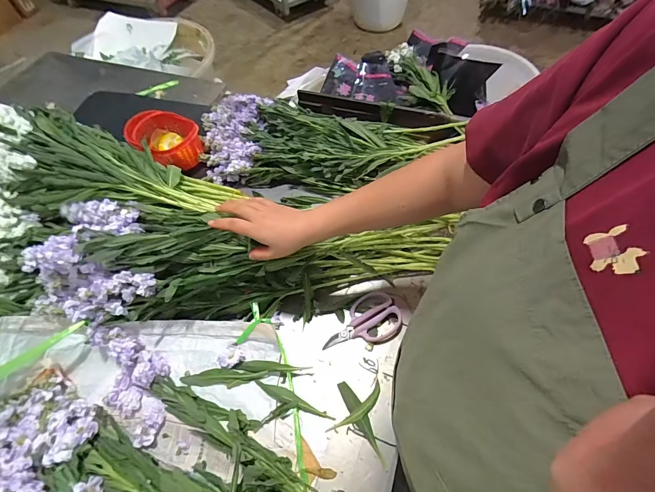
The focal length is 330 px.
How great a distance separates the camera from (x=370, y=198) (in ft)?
1.574

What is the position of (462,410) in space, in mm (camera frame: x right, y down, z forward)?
(104, 126, 253)

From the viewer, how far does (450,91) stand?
1.321 m

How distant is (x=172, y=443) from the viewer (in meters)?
0.558

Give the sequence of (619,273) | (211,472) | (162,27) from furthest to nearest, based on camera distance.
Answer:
(162,27) → (211,472) → (619,273)

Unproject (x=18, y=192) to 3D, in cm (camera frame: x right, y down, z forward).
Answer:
(-68.0, -11.8, 72.9)

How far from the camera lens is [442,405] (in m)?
0.282

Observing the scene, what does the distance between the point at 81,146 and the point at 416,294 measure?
78.7 cm

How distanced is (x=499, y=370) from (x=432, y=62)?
4.906 ft

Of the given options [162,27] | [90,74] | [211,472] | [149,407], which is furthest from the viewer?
[162,27]

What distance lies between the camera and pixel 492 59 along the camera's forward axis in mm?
1711

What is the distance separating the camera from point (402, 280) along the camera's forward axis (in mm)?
685

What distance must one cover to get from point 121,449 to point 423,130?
875 mm

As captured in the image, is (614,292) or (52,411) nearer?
(614,292)

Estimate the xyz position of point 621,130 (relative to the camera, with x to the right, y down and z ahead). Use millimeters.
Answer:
(169, -66, 187)

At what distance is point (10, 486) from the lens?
0.467 metres

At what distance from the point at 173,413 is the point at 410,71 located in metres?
1.486

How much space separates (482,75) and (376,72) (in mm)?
447

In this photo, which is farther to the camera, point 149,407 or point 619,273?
point 149,407

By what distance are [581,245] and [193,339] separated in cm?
62.7

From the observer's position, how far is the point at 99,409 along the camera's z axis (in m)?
0.583

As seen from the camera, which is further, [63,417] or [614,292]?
[63,417]

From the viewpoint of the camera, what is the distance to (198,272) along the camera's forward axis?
58.2 cm
